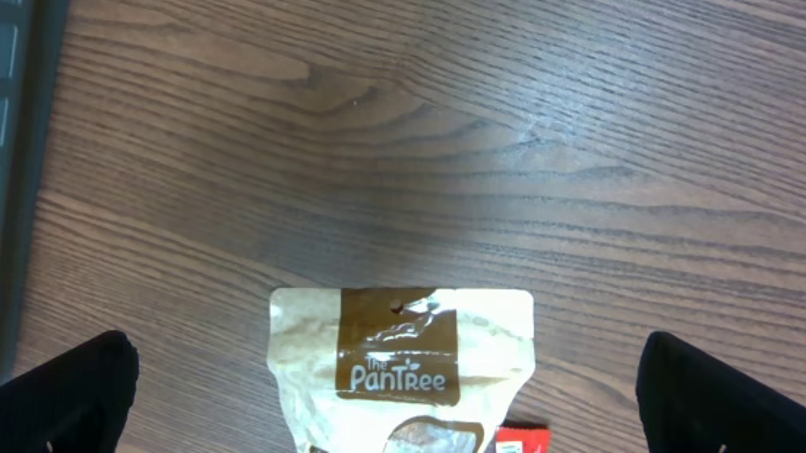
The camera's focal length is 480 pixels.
Current distance from fingertips to the Pantree pouch? In centimetres, please. Round it.
approx. 19 centimeters
